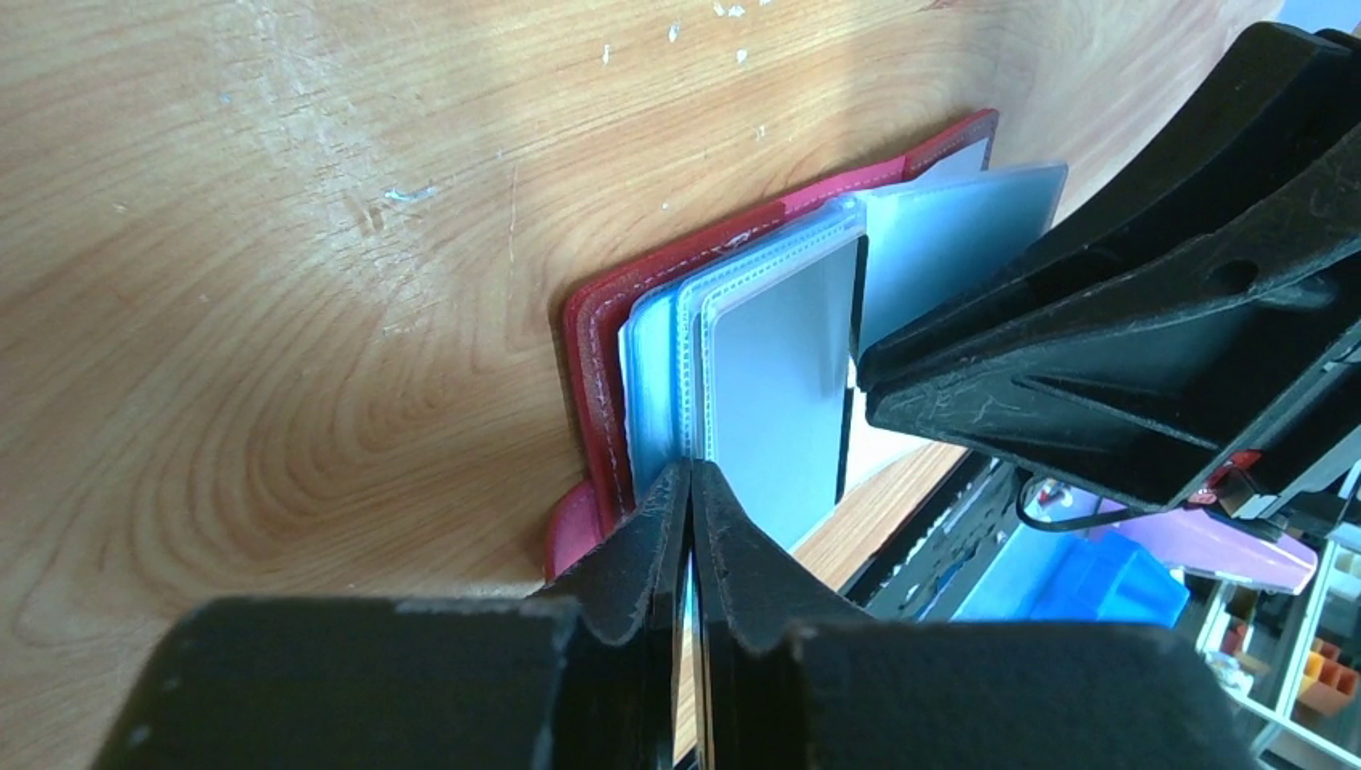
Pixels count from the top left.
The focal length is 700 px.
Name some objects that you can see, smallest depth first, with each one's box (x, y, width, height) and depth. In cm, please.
dark red leather wallet: [546, 109, 452, 470], 12.0 cm
blue plastic card holder: [620, 165, 446, 384], 14.6 cm
blue plastic bin: [1029, 533, 160, 94], 71.6 cm

